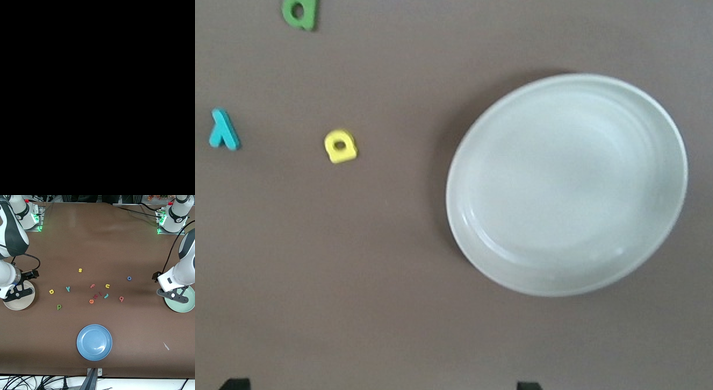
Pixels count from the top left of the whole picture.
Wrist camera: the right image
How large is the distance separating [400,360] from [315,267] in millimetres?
145

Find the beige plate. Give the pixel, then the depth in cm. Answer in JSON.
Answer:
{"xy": [565, 186], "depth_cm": 40.4}

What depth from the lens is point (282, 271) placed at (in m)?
0.439

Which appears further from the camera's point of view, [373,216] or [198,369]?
[198,369]

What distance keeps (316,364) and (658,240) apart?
1.233 feet

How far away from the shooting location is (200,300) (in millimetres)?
451

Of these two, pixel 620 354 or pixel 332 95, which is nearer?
pixel 332 95

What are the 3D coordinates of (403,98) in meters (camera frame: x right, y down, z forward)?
(-0.042, -0.079, 0.377)

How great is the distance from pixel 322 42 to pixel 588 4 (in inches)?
8.10

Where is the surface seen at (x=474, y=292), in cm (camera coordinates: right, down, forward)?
(2.0, 9.9, 45.2)

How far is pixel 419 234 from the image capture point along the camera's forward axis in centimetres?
42.6

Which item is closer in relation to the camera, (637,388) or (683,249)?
(683,249)

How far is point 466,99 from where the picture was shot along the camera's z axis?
0.378 meters

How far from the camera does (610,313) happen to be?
0.463 metres

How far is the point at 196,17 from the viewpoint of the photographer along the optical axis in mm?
348

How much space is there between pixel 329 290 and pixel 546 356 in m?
0.244

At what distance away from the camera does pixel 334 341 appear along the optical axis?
0.474 m

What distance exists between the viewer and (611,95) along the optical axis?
1.195 ft
